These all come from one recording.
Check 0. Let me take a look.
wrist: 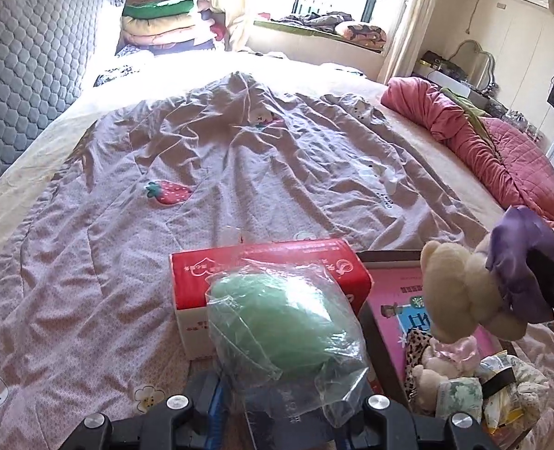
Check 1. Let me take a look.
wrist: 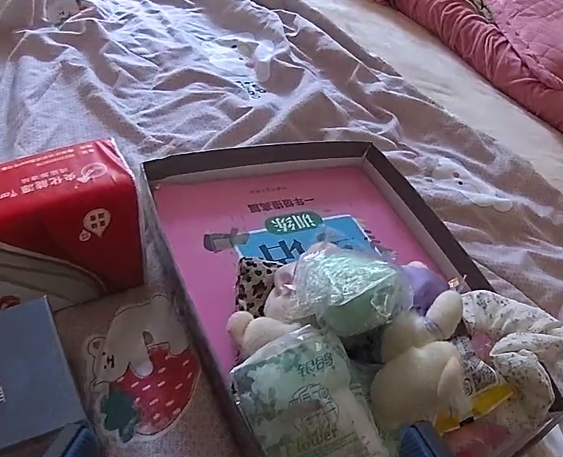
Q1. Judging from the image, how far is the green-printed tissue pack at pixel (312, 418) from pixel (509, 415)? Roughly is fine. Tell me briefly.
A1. About 5 inches, straight-line.

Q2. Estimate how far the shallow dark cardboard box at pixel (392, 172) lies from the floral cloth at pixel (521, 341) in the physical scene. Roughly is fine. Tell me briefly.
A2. It's about 8 inches.

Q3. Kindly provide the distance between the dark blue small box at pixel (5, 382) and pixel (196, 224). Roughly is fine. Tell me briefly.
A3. They're about 7 inches apart.

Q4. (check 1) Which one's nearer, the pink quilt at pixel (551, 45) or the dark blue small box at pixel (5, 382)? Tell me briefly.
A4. The dark blue small box is closer.

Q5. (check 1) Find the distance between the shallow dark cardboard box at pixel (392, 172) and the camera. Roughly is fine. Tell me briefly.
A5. Around 16 inches.

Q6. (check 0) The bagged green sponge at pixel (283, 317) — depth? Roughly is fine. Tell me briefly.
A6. Roughly 4 inches.

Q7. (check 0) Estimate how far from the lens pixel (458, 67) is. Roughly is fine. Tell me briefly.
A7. 99 inches from the camera.

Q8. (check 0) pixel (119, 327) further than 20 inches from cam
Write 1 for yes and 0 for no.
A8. 0

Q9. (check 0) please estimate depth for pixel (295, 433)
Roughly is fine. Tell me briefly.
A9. Its depth is about 6 inches.

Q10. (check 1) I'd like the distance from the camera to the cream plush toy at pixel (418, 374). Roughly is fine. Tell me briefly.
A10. Looks like 8 inches.

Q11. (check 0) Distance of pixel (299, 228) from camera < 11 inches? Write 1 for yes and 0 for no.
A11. 0

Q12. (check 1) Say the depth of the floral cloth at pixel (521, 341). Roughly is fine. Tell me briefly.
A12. Roughly 10 inches.

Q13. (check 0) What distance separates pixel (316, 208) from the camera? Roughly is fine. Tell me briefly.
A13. 17 inches or so.

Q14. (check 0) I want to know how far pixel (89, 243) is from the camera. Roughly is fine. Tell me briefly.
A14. It's about 12 inches away.

